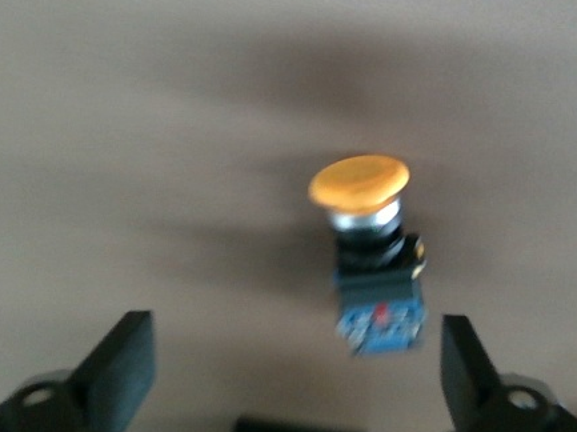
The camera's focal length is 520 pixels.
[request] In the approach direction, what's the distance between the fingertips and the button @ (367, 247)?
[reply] Looking down the gripper's axis, the fingertips are behind the button @ (367, 247) by 4.5 centimetres.
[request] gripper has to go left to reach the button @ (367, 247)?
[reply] No
